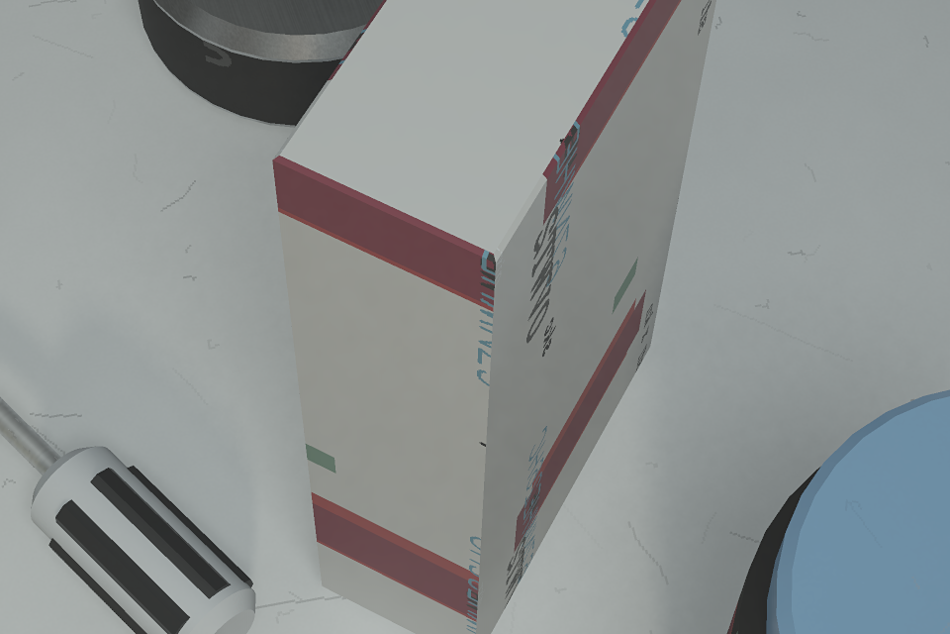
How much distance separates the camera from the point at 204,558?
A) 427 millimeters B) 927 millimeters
A
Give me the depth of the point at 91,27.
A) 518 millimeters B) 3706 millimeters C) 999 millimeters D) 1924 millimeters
A
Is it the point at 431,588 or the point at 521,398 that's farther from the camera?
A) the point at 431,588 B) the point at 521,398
A
